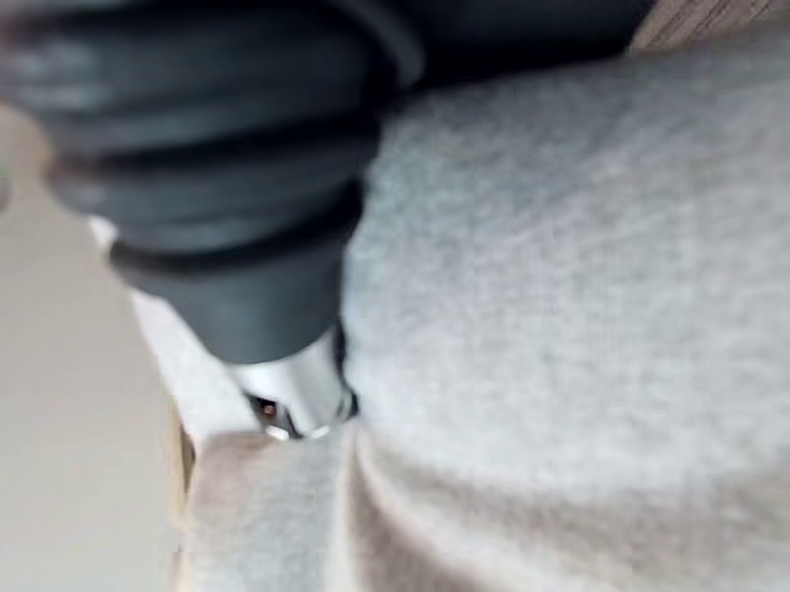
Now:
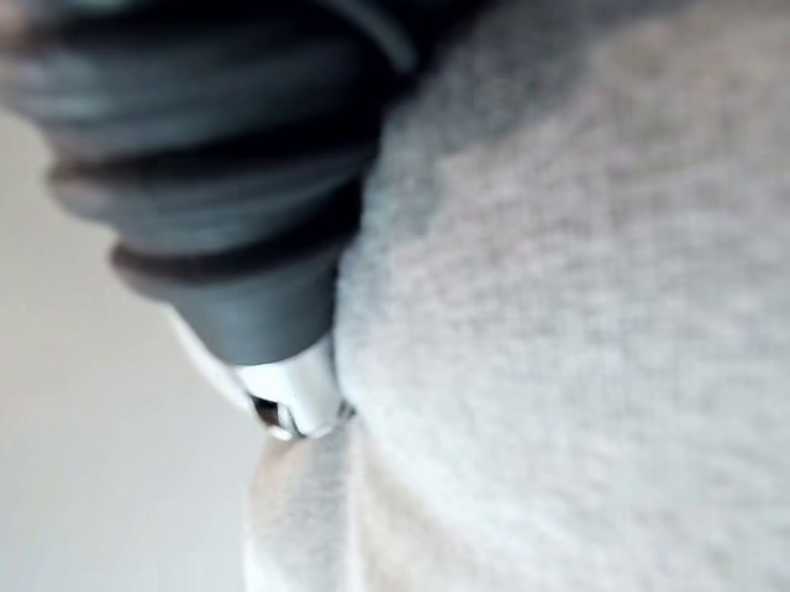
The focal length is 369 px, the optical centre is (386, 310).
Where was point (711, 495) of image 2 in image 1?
out of view
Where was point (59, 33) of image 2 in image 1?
on the gripper
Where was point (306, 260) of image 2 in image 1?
on the gripper
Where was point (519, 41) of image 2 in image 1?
out of view
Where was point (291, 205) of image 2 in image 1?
on the gripper
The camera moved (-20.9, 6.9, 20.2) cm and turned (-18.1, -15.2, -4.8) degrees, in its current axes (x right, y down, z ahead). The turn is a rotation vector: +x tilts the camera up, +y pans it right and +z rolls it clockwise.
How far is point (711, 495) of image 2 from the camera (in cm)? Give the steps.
Same point in image 1: out of view, so can't triangulate
Estimated depth ≈ 5.2 cm
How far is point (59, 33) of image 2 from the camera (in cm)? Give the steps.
Same point in image 1: it moves with the camera, so can't triangulate
Estimated depth ≈ 4.5 cm
